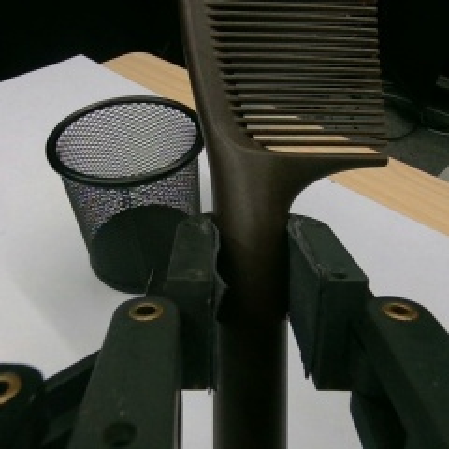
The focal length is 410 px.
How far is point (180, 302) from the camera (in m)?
0.07
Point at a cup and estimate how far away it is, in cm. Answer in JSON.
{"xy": [126, 188], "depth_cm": 20.4}
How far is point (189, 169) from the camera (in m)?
0.22
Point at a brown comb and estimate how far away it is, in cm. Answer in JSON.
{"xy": [251, 159], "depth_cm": 9.2}
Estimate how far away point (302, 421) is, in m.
0.21
